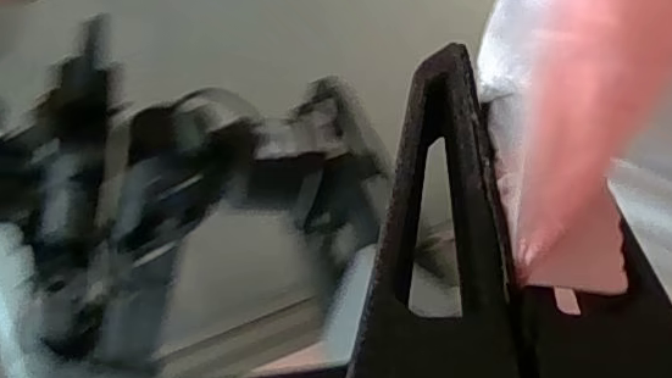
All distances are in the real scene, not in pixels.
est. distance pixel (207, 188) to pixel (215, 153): 0.033 meters
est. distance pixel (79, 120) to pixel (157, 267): 0.164 meters
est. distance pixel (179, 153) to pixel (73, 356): 0.269 meters
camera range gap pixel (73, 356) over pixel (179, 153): 0.133 meters
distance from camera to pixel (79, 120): 0.664 meters
